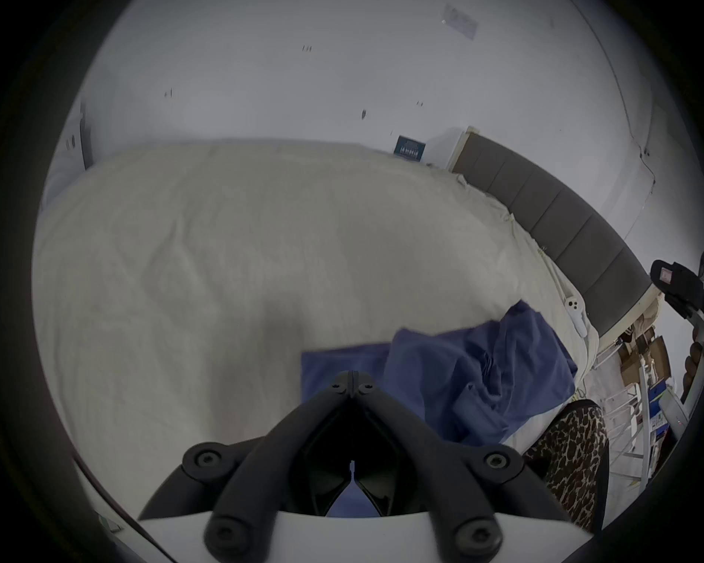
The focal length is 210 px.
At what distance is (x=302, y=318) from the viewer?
0.220 meters

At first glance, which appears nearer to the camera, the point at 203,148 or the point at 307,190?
the point at 307,190

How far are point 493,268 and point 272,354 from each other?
1.550 ft

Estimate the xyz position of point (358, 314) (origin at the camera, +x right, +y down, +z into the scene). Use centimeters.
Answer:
(0.8, 3.9, 24.3)

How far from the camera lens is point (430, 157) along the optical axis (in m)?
1.049

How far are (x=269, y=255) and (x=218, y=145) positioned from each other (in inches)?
25.89

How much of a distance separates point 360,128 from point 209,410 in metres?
1.149

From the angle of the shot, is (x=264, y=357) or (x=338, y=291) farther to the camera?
(x=338, y=291)

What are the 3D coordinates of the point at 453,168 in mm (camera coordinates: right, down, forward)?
(583, -647, 1005)

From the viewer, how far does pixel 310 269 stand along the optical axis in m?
0.268

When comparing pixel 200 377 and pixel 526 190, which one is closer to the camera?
pixel 200 377

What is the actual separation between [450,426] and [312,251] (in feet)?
0.898

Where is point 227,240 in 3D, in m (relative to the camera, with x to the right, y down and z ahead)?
(-0.176, -0.058, 0.260)

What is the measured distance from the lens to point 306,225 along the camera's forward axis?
1.075ft

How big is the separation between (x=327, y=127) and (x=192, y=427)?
111.7cm

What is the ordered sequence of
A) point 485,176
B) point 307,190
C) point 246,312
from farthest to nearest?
point 485,176, point 307,190, point 246,312

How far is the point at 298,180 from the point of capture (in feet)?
1.438

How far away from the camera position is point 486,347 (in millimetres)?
223

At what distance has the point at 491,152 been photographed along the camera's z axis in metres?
0.750

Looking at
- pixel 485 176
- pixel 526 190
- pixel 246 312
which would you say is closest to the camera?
pixel 246 312

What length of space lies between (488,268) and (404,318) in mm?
291

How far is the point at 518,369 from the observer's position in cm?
19.3

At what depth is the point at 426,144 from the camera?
0.985m
